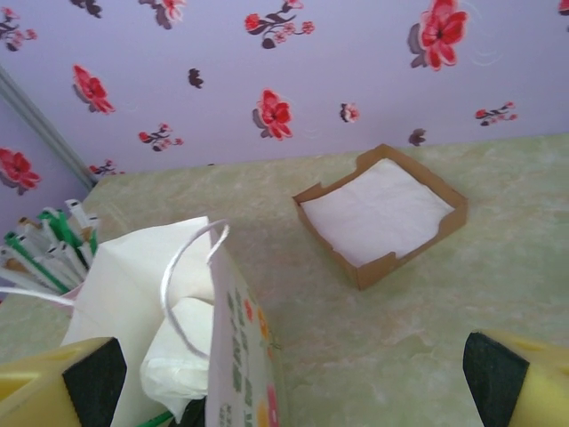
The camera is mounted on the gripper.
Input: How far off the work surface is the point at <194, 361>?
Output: Around 16.6 cm.
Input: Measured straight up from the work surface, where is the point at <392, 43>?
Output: Around 21.5 cm.
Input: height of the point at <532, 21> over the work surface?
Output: Around 21.0 cm.
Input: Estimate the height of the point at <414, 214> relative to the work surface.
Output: Around 2.1 cm.
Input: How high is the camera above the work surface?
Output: Around 46.7 cm.
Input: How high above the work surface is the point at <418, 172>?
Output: Around 4.1 cm.
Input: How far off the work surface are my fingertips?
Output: Around 37.8 cm.
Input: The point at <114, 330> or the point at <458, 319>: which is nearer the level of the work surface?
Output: The point at <458, 319>.
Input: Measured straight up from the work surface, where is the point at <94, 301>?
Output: Around 25.0 cm.
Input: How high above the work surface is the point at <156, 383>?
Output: Around 17.2 cm.
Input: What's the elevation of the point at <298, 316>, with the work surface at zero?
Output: Around 0.0 cm.
